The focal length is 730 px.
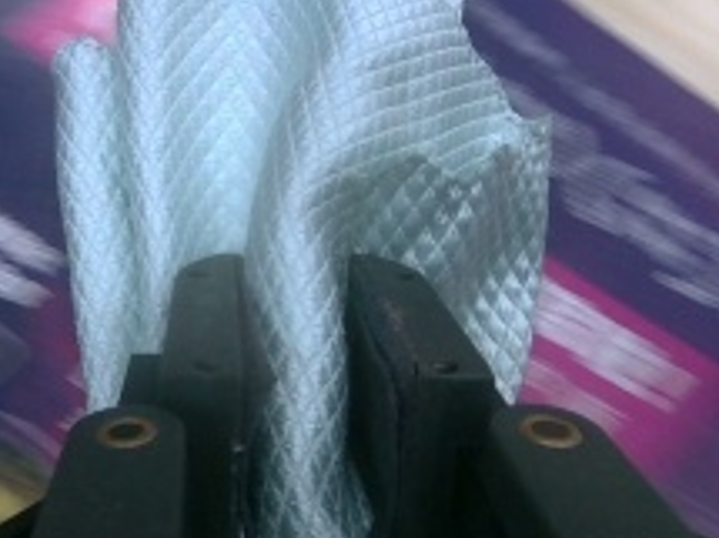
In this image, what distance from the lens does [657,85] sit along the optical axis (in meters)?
0.142

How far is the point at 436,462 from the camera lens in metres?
0.074

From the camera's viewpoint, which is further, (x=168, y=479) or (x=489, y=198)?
(x=489, y=198)

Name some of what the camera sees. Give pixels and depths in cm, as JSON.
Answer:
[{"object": "cloth", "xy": [305, 101], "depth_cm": 9.4}, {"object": "book", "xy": [690, 319], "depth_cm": 12.6}]

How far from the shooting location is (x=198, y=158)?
0.097 metres

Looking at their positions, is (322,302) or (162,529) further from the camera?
(322,302)

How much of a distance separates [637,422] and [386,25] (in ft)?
0.231

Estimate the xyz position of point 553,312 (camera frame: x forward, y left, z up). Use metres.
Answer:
(0.122, -0.030, -0.007)

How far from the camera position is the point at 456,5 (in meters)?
0.113

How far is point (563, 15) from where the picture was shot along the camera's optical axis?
145mm

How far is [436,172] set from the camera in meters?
0.101

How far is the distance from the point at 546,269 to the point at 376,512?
5.8 cm

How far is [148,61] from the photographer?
0.319ft

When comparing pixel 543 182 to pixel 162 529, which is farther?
pixel 543 182

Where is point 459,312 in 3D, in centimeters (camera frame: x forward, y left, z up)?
(9.8, -1.2, -0.6)

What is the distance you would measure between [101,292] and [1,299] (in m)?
0.030

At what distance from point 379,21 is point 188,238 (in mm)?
38

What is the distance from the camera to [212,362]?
0.235ft
